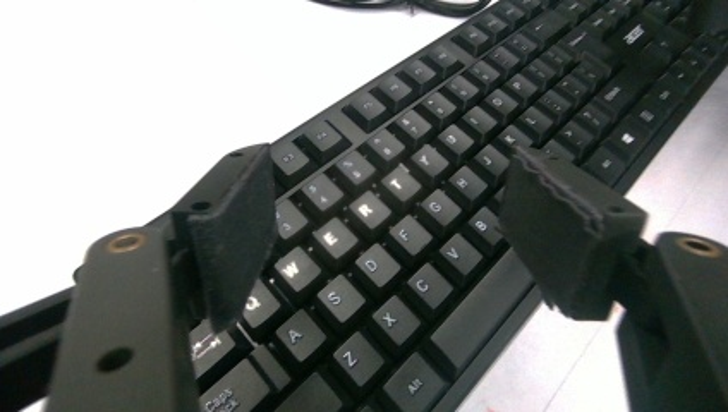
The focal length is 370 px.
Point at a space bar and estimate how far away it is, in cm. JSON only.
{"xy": [466, 330], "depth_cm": 13.6}
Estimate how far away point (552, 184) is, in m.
0.087
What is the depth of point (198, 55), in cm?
21.4
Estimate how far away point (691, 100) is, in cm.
21.3
